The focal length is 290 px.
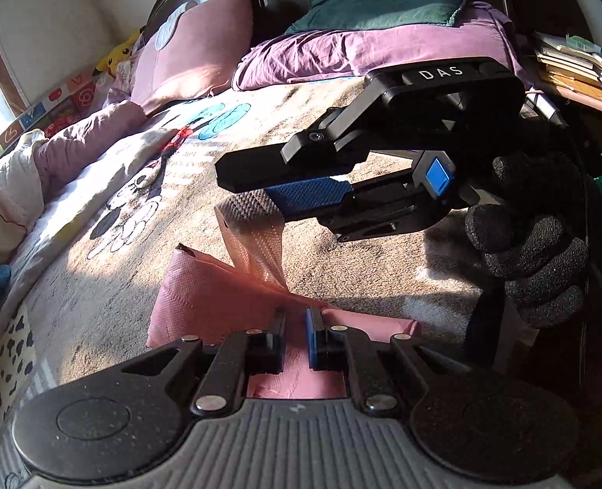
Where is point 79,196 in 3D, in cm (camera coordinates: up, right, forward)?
(9.9, -45.0, 45.8)

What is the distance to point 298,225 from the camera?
0.745ft

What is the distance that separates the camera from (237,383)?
71mm

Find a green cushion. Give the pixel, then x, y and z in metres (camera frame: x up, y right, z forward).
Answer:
(376, 9), at (0.523, 0.171, 0.471)

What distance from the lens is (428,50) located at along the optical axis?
1.173 feet

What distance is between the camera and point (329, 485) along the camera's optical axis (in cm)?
3.6

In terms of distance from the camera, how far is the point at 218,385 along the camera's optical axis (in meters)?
0.068

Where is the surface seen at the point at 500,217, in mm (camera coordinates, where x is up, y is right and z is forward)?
(13, 93, 112)

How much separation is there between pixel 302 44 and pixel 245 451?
0.631 metres

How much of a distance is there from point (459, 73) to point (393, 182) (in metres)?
0.077

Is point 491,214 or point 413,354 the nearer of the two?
point 413,354

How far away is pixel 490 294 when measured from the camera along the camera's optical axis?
0.150 m

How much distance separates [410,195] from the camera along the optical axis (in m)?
0.145

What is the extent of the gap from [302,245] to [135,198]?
295 millimetres

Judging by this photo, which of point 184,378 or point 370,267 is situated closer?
point 184,378

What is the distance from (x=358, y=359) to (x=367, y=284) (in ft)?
0.325

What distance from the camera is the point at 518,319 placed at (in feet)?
0.436

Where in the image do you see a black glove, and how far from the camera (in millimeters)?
(532, 253), 102 millimeters

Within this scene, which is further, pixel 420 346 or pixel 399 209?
pixel 399 209

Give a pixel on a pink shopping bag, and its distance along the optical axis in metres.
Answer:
(206,300), 0.159 metres
